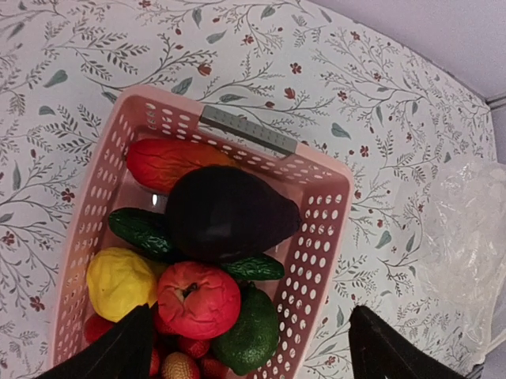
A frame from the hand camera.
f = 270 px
To get the basket near column 304, row 175 over to the eggplant, would it have to go right or left in the image? Answer in JSON.

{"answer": "left"}

If the robot picked up the eggplant and set it down at the basket near column 304, row 175, would the object move farther from the camera or closer to the camera? Answer in JSON.

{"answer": "farther"}

